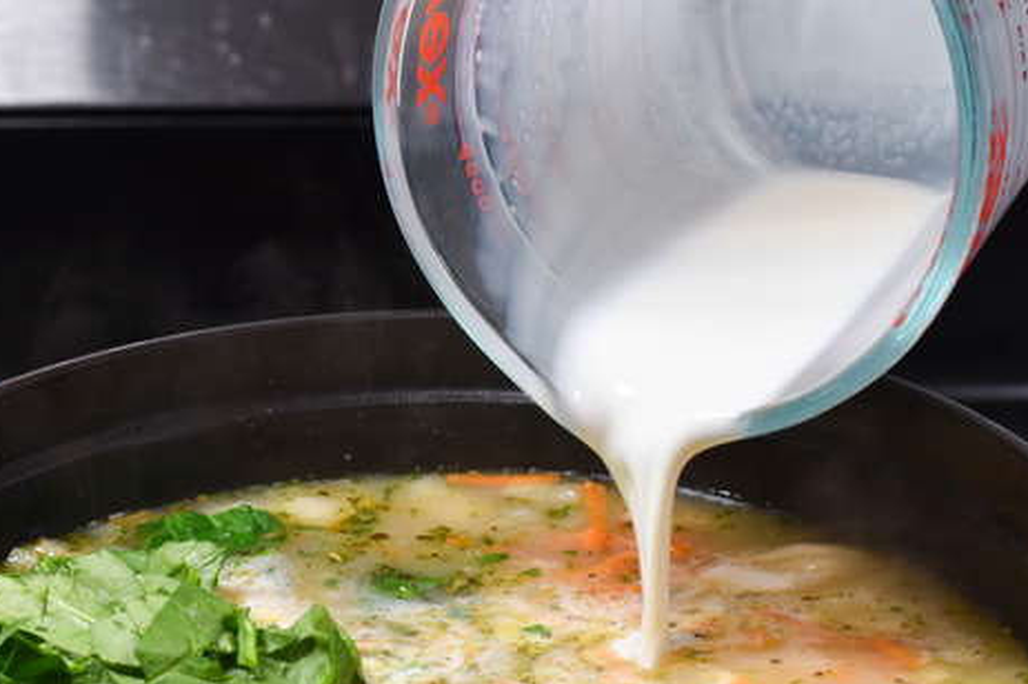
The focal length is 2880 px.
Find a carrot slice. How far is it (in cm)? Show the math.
Pixel: (502, 478)
Endpoints: (447, 478), (560, 478)
Size in pixels = 560 - 447 = 113 px
Actual size ~ 2.8 cm
Distance = focal length * actual size / size in pixels = 2880 * 2.8 / 113 = 71.4 cm
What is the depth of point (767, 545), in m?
0.689
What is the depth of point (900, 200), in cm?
61.3
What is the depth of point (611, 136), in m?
0.635
